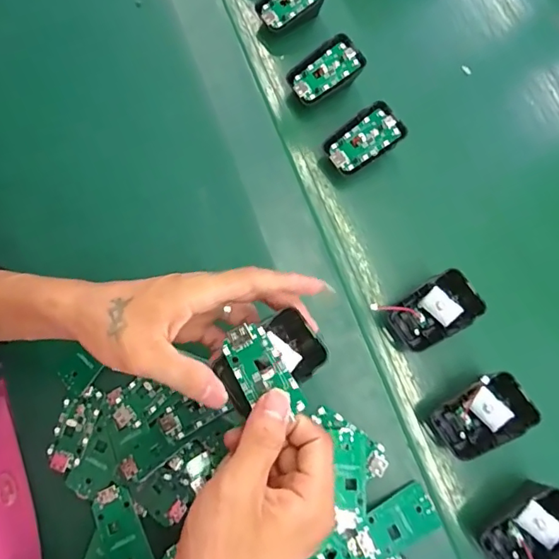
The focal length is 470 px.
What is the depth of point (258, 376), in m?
0.283
